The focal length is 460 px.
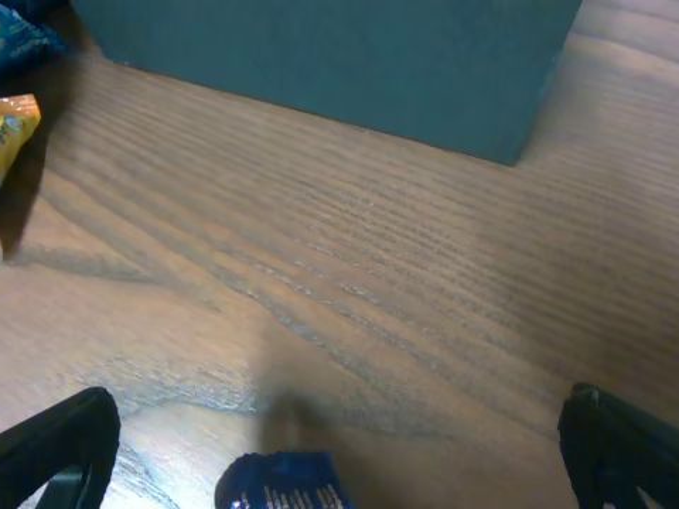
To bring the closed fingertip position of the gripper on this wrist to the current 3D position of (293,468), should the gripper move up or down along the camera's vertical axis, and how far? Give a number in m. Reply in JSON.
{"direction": "down", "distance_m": 0.023}

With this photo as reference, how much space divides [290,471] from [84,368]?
0.275 ft

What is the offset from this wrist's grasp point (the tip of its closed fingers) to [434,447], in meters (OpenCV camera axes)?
(0.030, 0.024, 0.044)

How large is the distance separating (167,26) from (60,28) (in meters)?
0.099

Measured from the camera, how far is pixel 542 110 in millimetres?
198

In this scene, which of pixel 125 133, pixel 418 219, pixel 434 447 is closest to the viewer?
pixel 434 447

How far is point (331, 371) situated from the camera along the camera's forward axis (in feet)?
0.495

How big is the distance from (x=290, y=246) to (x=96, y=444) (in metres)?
0.099

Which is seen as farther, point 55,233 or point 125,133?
point 125,133

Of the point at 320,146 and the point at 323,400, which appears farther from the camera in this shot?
the point at 320,146

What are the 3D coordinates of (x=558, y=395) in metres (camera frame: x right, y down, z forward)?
(0.069, 0.044, 0.144)

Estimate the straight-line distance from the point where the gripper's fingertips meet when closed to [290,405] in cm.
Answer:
5.6

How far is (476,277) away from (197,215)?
0.360 ft

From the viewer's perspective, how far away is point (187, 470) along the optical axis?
0.456 ft

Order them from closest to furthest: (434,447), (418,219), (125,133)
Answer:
(434,447)
(418,219)
(125,133)

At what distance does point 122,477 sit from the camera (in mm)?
139

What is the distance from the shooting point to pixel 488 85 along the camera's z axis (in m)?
0.149

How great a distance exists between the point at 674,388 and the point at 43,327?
0.699ft

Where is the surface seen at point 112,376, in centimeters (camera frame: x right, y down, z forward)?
(-7.7, 4.1, 15.3)

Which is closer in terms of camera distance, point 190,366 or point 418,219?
point 190,366

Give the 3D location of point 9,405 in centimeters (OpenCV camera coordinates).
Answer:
(-11.0, 5.0, 15.1)

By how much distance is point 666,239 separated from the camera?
6.59 inches

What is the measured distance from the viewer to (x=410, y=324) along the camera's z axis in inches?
6.19

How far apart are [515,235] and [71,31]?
0.811 feet

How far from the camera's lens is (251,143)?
199 millimetres

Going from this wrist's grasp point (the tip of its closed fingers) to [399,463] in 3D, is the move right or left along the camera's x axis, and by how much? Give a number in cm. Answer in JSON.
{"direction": "right", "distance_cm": 1.9}

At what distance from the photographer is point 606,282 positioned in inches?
6.33
